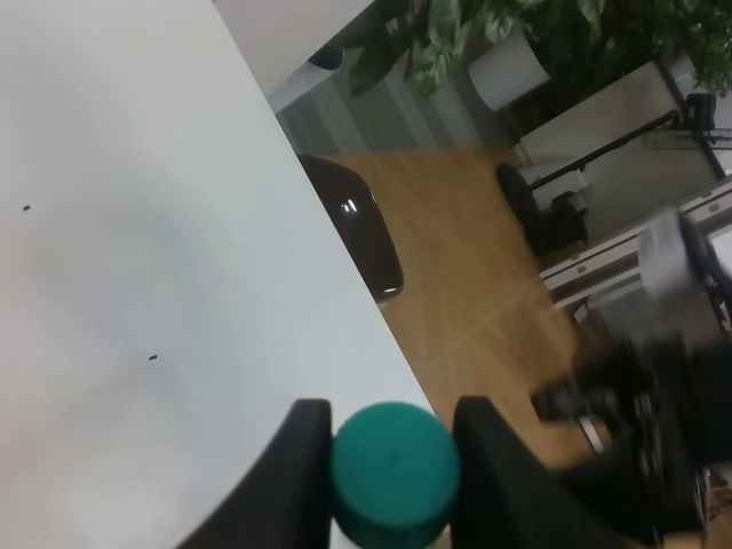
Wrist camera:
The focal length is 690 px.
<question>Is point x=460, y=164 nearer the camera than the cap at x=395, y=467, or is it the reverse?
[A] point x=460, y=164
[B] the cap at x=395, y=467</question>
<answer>B</answer>
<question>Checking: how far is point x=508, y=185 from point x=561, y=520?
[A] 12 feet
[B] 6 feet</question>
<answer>A</answer>
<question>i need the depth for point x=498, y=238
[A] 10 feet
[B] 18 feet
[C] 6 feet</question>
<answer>A</answer>
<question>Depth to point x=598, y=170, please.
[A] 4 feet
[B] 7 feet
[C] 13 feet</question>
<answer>C</answer>
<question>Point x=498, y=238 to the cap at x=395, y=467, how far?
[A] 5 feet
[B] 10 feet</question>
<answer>B</answer>
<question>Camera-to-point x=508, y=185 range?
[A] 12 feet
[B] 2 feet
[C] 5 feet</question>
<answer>A</answer>
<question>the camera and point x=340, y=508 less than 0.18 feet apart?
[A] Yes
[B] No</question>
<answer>B</answer>
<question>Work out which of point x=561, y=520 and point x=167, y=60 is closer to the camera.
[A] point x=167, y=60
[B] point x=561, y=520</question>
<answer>B</answer>
